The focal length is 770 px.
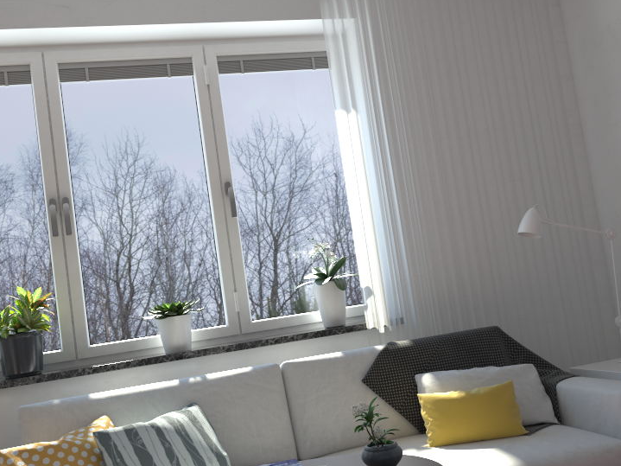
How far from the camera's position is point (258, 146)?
3.89 meters

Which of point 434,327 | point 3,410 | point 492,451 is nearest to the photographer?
point 492,451

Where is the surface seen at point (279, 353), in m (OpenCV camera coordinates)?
(-0.14, 0.55, 3.54)

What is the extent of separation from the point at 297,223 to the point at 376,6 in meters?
1.15

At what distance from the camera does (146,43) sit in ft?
12.4

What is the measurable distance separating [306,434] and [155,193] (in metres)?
1.39

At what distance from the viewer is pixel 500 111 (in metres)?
3.89

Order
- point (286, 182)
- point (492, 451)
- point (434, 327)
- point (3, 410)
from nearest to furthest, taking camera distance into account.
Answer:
point (492, 451) < point (3, 410) < point (434, 327) < point (286, 182)

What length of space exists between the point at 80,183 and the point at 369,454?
238cm

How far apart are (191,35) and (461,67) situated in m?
1.37

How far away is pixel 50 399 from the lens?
326 centimetres

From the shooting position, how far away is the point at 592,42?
13.0ft

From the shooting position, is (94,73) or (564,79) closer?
(94,73)

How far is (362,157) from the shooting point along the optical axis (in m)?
3.69

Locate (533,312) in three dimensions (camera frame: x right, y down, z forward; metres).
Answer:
(1.11, 0.40, 3.81)

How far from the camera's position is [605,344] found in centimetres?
391

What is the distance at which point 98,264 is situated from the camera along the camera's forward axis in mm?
3618

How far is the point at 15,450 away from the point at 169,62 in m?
1.99

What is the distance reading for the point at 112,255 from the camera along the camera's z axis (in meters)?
3.64

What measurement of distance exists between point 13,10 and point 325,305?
1942 mm

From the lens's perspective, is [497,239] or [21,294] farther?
[497,239]

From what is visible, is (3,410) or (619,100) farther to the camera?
(619,100)

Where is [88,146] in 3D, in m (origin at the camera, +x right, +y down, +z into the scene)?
(-1.06, -0.41, 3.67)
